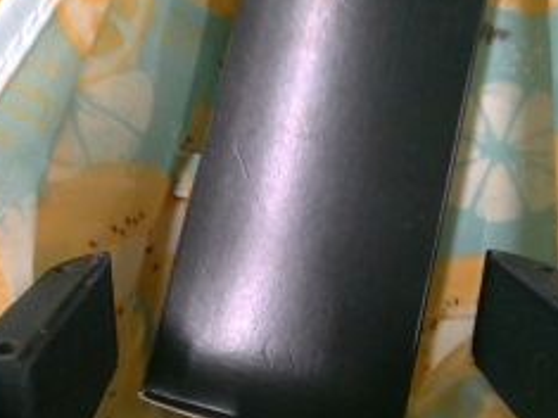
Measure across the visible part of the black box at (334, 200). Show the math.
Physical span ≈ 5.0 cm
Opposite edges: (198, 173), (440, 221)
Apparent span = √((440 − 198)² + (221 − 173)²) = 247 px
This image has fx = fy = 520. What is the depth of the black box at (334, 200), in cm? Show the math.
Distance = focal length × physical span / apparent span = 520 × 5.0 / 247 = 10.5 cm
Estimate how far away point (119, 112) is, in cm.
11.4
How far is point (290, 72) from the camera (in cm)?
11.0
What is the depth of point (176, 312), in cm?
10.8
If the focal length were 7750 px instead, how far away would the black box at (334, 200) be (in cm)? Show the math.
Distance = focal length × physical span / apparent span = 7750 × 5.0 / 247 = 156.9 cm
